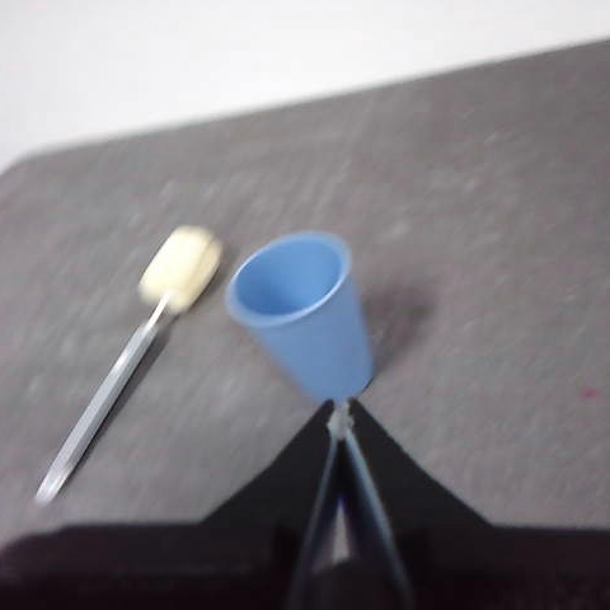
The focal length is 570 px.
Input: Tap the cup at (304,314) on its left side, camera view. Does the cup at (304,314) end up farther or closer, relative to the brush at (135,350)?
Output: Farther
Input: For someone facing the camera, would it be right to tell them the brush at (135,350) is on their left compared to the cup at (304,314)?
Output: No
